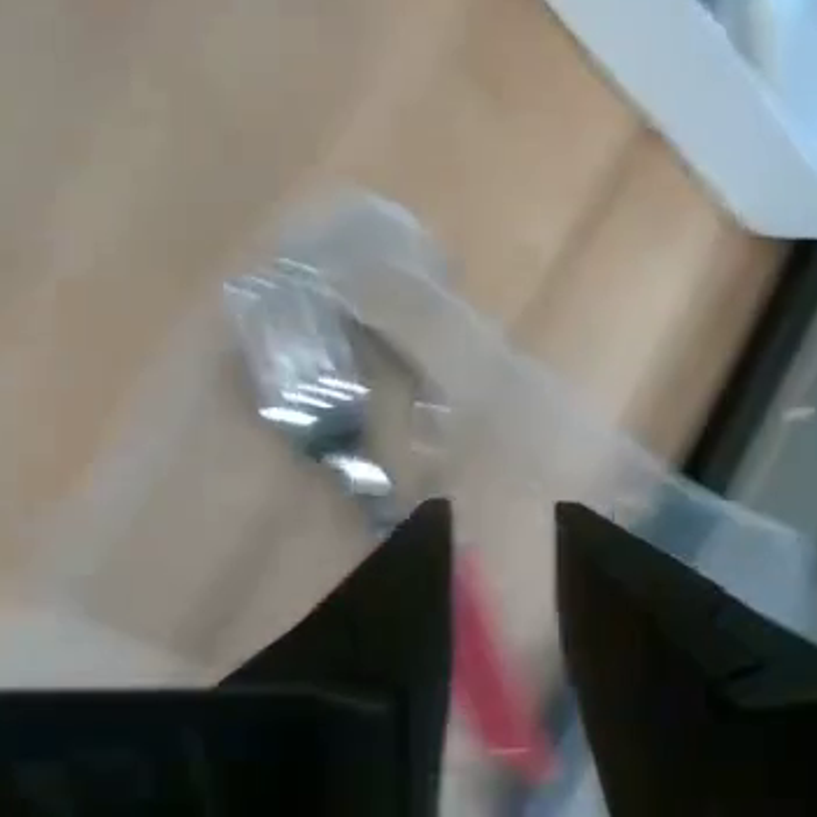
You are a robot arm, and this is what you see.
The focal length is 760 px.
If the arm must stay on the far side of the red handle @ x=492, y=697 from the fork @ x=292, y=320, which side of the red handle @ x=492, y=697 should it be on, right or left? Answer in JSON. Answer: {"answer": "right"}
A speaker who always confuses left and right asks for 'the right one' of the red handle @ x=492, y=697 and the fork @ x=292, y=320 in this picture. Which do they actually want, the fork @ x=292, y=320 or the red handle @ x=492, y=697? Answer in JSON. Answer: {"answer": "the fork"}
